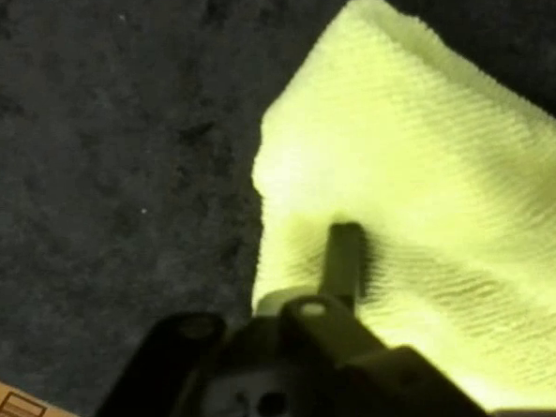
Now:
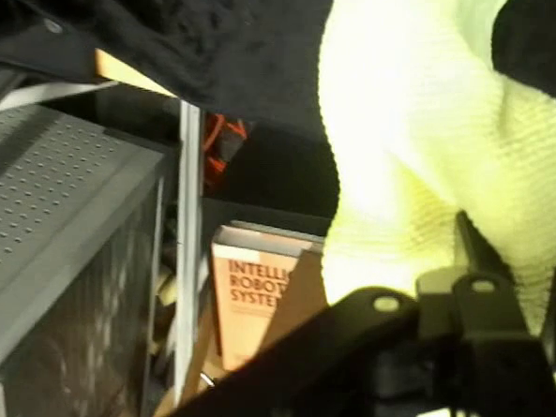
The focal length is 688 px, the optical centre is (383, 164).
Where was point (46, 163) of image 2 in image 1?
out of view
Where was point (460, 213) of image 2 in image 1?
moved
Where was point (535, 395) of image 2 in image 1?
on the gripper
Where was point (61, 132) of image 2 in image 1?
out of view
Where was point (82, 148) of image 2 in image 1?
out of view
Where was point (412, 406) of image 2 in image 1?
on the gripper
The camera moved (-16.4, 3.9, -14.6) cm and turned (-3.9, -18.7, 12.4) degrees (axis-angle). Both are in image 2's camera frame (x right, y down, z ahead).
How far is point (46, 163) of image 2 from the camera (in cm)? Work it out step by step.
In image 1: out of view, so can't triangulate
Estimated depth ≈ 125.4 cm
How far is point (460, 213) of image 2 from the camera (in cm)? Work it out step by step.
In image 1: it moved, so can't triangulate
Estimated depth ≈ 16.0 cm
